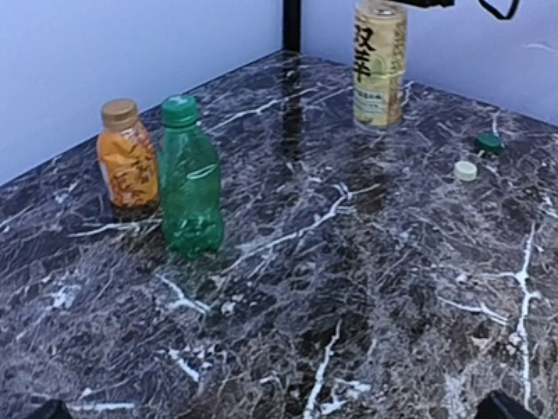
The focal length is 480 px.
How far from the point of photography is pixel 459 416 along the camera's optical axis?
32.3 centimetres

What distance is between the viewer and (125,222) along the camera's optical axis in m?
0.511

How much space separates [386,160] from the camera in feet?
2.026

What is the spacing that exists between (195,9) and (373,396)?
70.1 cm

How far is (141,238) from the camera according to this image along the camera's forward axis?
1.609ft

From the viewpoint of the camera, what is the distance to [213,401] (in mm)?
340

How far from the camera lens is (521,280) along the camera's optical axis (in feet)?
1.426

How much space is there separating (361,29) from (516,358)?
385 mm

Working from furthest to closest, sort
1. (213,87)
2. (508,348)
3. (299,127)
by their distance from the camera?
1. (213,87)
2. (299,127)
3. (508,348)

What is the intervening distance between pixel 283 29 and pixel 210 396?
878 millimetres

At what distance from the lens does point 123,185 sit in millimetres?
507

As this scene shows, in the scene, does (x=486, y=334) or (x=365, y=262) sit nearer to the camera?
(x=486, y=334)

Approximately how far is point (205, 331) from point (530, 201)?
422 millimetres

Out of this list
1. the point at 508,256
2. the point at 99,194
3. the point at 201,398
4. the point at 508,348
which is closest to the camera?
the point at 201,398

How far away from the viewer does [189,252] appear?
1.528 feet

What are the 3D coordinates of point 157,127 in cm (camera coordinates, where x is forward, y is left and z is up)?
(69.6, 18.2, 12.2)

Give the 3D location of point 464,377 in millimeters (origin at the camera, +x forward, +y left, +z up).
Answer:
(352, -149, -137)

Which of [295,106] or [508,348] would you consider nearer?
[508,348]

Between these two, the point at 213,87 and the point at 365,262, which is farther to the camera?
the point at 213,87

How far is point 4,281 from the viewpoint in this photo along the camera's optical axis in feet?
1.401

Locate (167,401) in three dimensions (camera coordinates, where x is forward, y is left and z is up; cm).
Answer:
(33.8, 8.3, -14.7)

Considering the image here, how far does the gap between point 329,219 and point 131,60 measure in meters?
0.432

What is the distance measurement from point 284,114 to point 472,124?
299 mm
